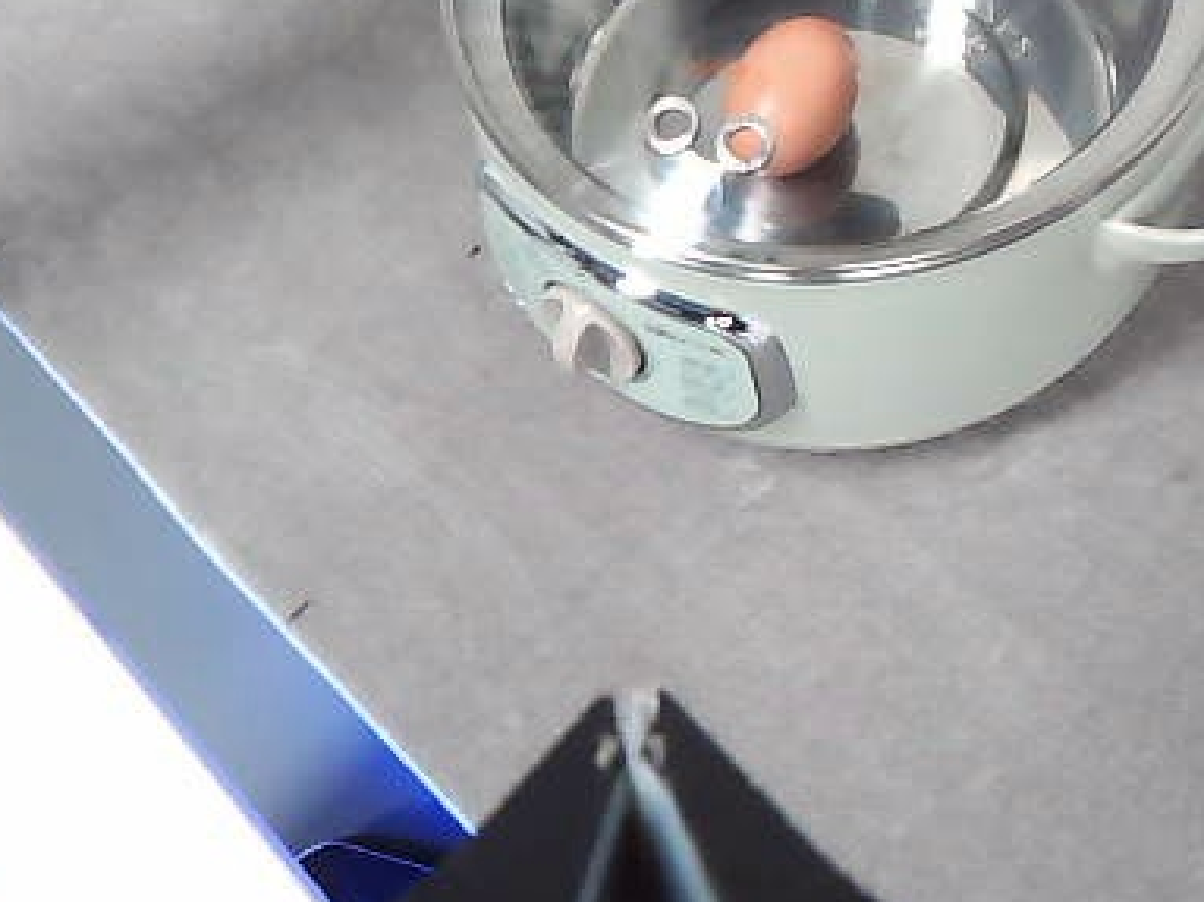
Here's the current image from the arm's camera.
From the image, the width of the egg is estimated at 0.044 m.
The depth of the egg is 0.458 m.
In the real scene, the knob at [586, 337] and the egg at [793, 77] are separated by 0.112 m, point to point.
